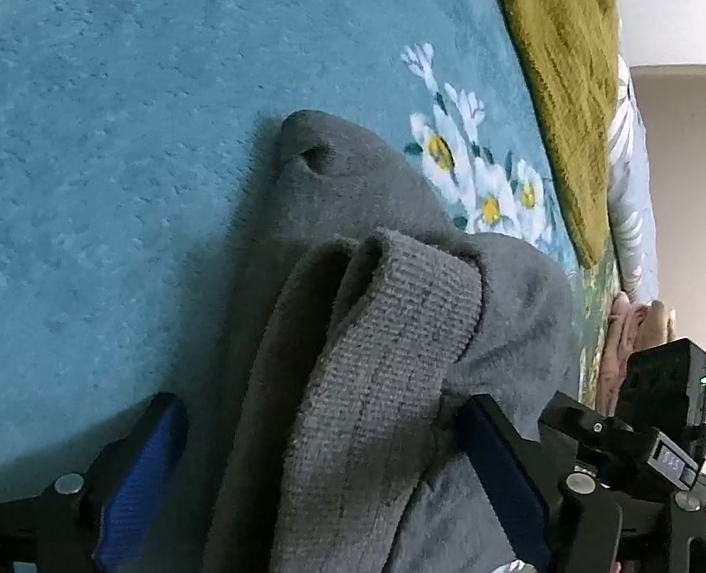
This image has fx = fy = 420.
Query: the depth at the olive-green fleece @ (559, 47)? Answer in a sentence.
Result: The picture puts the olive-green fleece @ (559, 47) at a depth of 11.5 inches.
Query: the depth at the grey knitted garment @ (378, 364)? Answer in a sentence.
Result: The picture puts the grey knitted garment @ (378, 364) at a depth of 3.6 inches.
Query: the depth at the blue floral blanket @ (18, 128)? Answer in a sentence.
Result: The picture puts the blue floral blanket @ (18, 128) at a depth of 2.5 inches.
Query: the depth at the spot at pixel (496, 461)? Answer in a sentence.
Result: The picture puts the spot at pixel (496, 461) at a depth of 3.6 inches.
